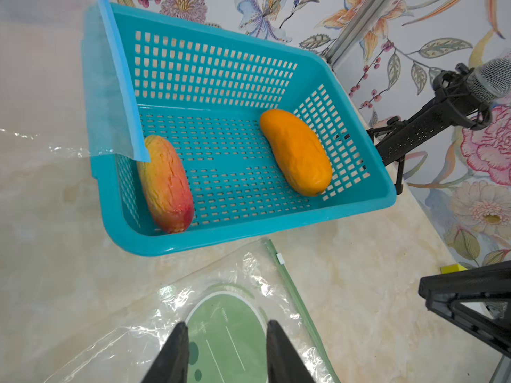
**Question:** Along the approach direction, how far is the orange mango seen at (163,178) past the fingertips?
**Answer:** 16.2 centimetres more.

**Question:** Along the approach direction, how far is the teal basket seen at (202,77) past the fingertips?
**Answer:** 31.4 centimetres more.

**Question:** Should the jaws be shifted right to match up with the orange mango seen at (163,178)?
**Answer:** nope

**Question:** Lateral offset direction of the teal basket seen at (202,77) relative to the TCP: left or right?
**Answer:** My answer: left.

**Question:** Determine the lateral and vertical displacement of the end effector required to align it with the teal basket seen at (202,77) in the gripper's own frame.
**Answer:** Move the gripper 3.7 centimetres left and 8.7 centimetres up.

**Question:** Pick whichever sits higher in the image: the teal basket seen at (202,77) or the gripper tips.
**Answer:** In the image, the teal basket seen at (202,77) appears higher than the gripper tips.

